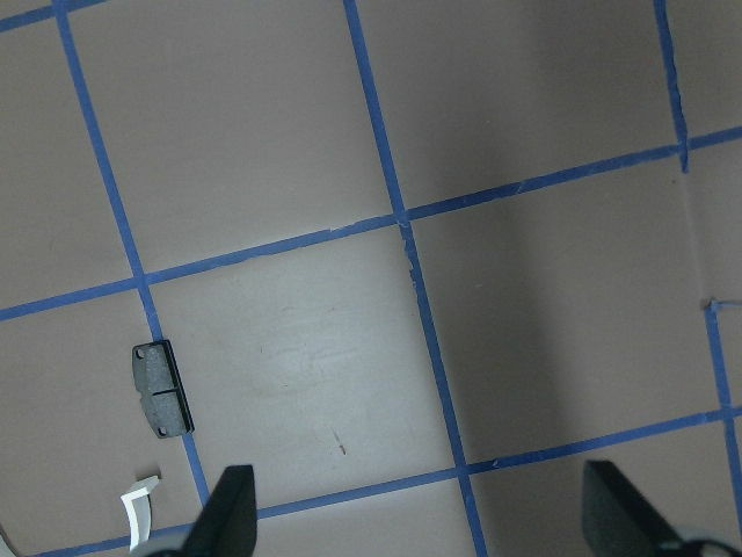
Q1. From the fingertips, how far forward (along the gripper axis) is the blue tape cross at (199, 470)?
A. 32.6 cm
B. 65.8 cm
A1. A

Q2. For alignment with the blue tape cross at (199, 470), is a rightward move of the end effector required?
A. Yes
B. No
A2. B

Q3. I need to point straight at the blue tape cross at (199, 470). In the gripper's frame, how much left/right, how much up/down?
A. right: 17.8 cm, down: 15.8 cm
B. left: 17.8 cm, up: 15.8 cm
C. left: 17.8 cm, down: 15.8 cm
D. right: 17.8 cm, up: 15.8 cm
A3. C

